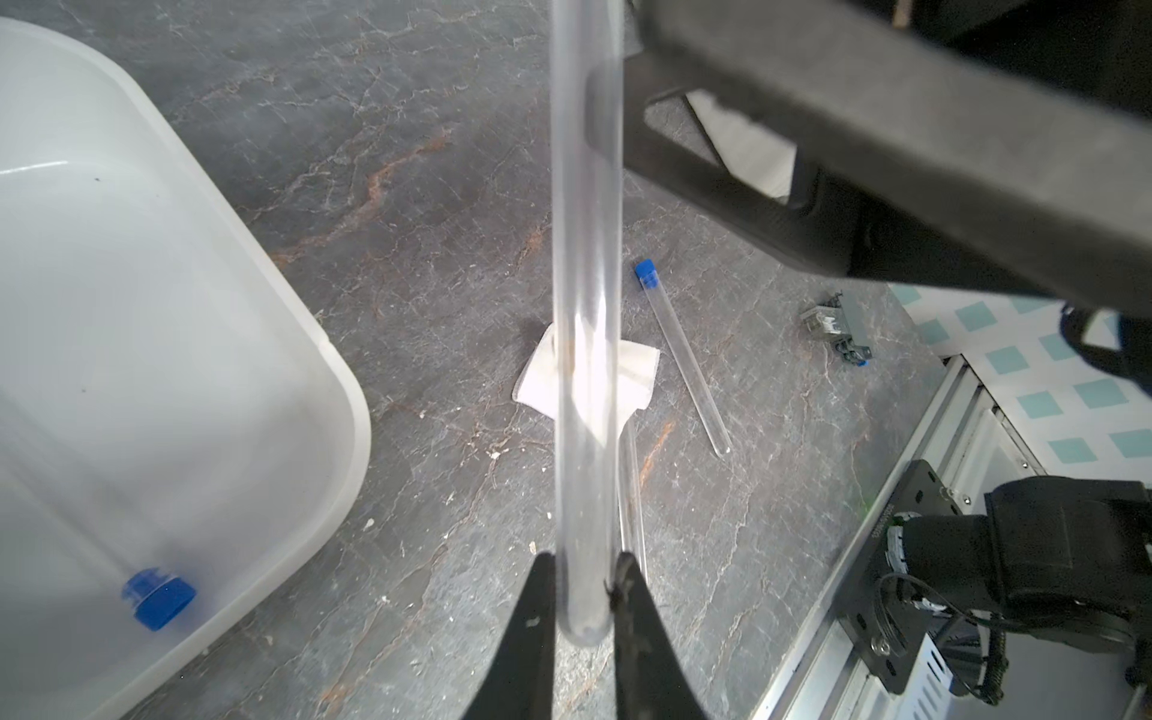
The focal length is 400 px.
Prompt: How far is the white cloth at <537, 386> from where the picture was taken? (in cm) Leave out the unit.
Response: 26.7

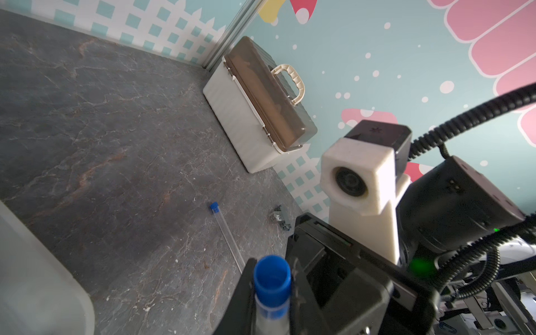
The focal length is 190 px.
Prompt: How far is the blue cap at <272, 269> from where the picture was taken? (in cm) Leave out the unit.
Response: 7.7

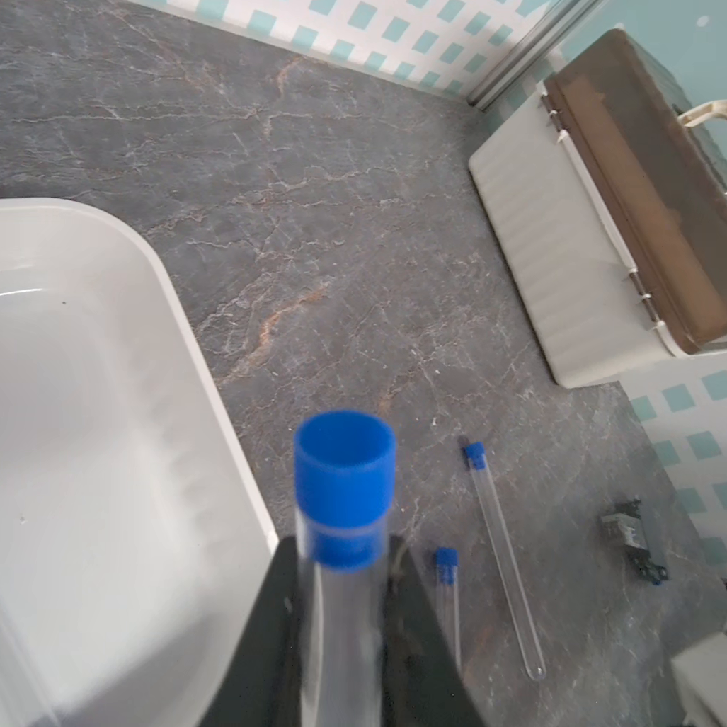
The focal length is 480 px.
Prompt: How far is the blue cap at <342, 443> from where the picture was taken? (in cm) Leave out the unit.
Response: 6.8

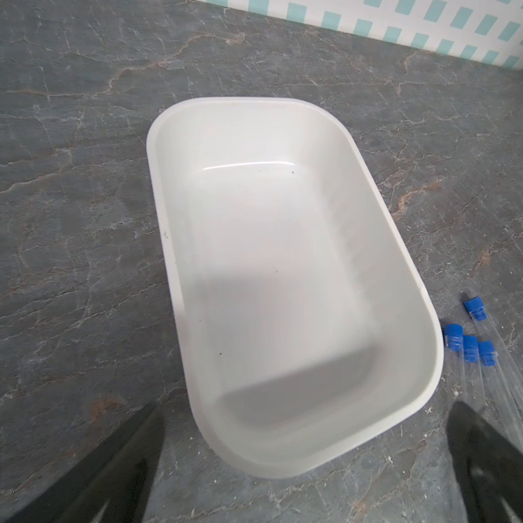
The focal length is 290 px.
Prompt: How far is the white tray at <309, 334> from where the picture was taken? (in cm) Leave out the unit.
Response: 23.5

